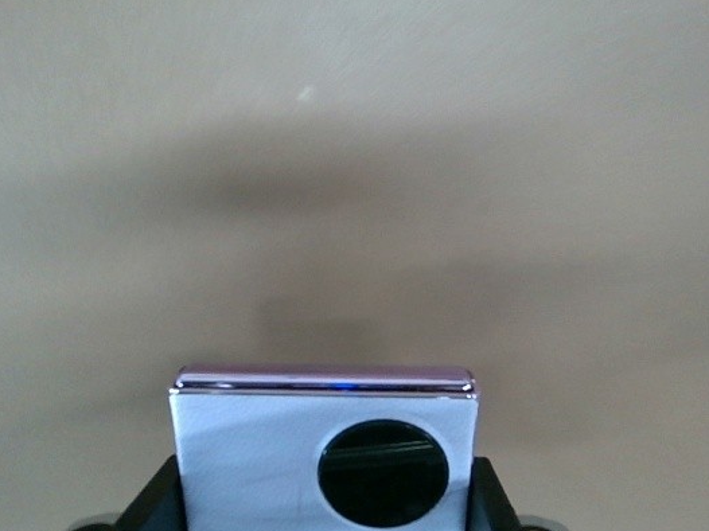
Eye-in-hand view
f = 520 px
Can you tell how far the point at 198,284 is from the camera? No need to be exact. approx. 19cm
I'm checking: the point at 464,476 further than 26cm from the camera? no
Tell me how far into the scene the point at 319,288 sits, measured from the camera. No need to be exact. approx. 20cm
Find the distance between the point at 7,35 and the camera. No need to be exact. approx. 17cm
